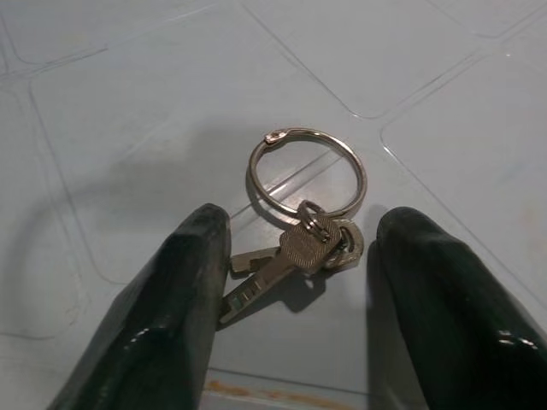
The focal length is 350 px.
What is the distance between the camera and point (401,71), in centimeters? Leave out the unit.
15.6
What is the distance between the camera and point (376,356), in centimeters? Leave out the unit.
9.3
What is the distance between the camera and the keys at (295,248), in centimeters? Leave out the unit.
9.0
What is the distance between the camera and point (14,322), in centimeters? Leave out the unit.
9.2
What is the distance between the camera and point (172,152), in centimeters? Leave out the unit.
12.6
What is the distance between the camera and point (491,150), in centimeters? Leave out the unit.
13.5
